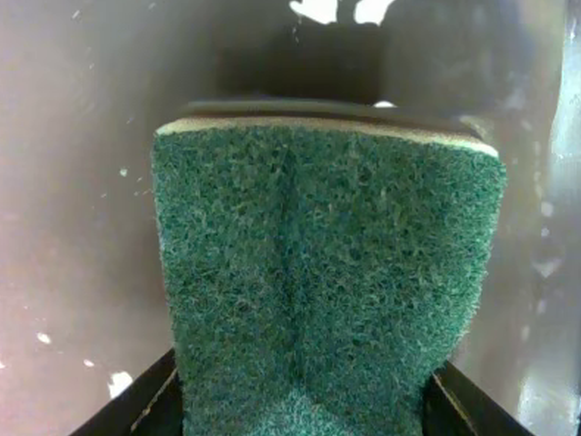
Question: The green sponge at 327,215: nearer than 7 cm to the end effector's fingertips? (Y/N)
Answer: Y

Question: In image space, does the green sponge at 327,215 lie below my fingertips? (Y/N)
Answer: N

